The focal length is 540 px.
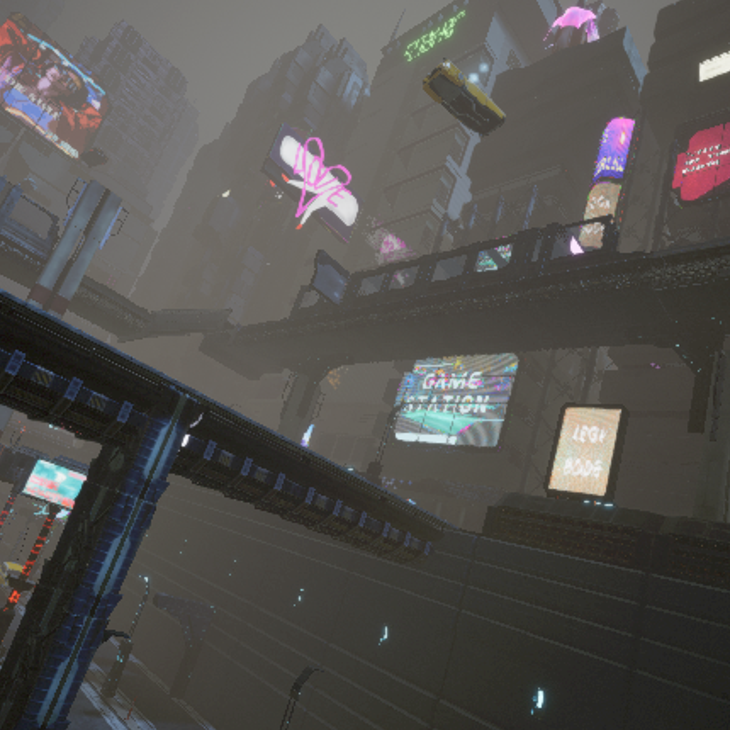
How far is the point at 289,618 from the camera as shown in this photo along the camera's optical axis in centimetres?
2567

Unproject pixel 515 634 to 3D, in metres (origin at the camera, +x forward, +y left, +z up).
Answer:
(18.32, -5.10, -9.25)

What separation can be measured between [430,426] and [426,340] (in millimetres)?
8608

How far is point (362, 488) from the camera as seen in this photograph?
1886 centimetres

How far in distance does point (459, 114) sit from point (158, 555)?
32.6m

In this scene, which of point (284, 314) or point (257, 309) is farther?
point (257, 309)

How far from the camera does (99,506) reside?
591 inches

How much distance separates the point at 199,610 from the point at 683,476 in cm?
2592

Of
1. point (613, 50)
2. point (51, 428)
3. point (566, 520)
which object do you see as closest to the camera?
point (566, 520)

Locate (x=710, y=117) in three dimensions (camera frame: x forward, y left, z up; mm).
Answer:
(36492, -21147, 15059)

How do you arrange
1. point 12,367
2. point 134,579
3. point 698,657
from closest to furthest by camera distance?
point 12,367, point 698,657, point 134,579

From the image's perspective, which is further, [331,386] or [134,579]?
[331,386]

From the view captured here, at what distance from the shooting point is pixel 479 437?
36099 mm

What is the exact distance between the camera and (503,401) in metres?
36.3

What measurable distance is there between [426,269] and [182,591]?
2427 centimetres

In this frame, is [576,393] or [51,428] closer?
[576,393]

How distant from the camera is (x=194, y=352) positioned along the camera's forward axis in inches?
2952

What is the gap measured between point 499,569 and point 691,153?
2856 cm

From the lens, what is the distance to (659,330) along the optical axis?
24.5 m

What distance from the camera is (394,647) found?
2112cm

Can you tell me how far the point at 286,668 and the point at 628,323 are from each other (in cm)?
2221

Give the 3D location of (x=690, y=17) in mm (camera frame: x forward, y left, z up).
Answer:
(42534, -22909, 24472)

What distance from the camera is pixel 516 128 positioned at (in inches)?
1956
